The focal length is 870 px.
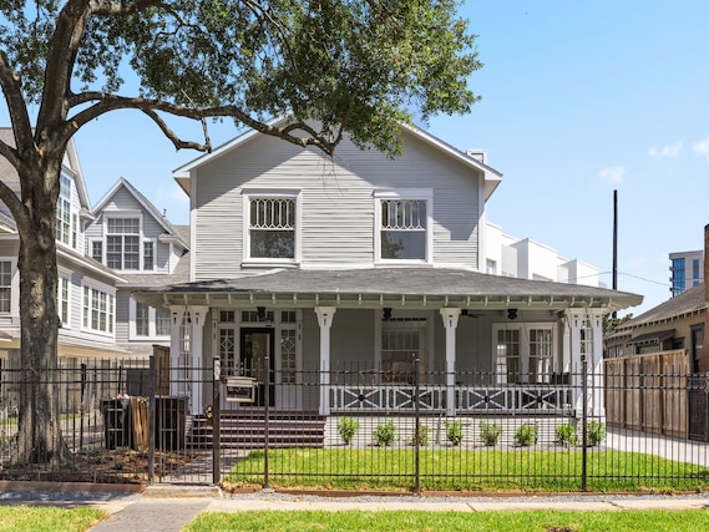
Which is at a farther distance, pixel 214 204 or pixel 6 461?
pixel 214 204

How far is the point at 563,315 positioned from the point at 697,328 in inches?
208

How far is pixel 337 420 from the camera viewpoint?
19533 mm

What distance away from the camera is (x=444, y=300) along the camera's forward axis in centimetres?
1993

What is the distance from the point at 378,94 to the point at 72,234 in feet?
67.7

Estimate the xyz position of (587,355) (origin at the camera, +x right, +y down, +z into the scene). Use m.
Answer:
(5.59, 2.15, 20.95)

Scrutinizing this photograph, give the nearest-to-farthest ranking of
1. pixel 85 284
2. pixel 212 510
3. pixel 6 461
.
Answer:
pixel 212 510
pixel 6 461
pixel 85 284

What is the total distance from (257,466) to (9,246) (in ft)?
61.5

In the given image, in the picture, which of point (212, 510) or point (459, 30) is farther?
point (459, 30)

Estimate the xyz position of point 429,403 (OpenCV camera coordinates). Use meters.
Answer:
(1.85, 3.40, 21.67)

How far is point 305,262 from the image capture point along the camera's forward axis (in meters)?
22.9

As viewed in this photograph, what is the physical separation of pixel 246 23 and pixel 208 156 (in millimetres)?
4721

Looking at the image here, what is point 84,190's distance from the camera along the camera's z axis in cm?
3557

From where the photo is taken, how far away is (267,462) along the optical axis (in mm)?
13802

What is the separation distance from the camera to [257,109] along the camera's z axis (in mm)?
18898

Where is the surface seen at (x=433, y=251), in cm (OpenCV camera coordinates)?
(207, -39, 2302)

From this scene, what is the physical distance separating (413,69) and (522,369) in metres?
9.94

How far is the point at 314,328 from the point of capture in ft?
74.6

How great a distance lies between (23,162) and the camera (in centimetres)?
1556

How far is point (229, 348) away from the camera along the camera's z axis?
22.7 m

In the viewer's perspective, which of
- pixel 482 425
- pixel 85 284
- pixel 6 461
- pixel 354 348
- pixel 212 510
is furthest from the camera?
pixel 85 284

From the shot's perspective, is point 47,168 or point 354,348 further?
point 354,348

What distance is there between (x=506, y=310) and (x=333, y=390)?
16.2 feet
